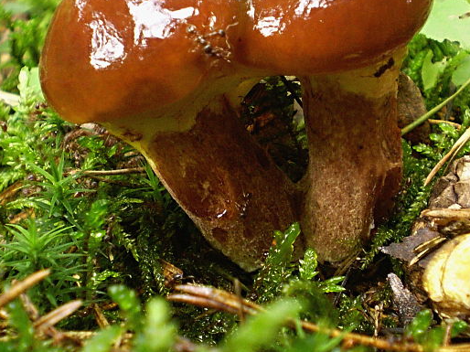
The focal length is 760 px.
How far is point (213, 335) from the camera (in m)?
0.212
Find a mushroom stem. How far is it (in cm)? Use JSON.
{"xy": [350, 158], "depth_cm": 22.4}
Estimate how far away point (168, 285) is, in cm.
21.9
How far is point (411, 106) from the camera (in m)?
0.265
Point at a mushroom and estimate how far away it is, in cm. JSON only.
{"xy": [339, 71], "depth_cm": 19.4}
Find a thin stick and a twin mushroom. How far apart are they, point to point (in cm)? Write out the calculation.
Thin stick: at (304, 325), depth ≈ 17.7 cm
Twin mushroom: at (210, 60), depth ≈ 18.4 cm
Gap in the image plane ≈ 6.7 cm
Depth gap = 18.4 - 17.7 = 0.7 cm
Straight-line distance = sqrt(gap in the image plane^2 + depth gap^2) = sqrt(6.7^2 + 0.7^2) = 6.7 cm
